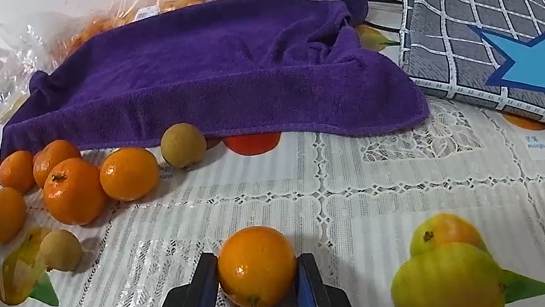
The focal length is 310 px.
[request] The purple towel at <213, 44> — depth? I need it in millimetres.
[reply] 298 mm
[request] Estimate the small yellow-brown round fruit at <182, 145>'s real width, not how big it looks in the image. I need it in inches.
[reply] 1.1 in
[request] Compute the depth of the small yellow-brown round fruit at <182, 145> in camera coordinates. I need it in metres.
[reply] 0.174 m
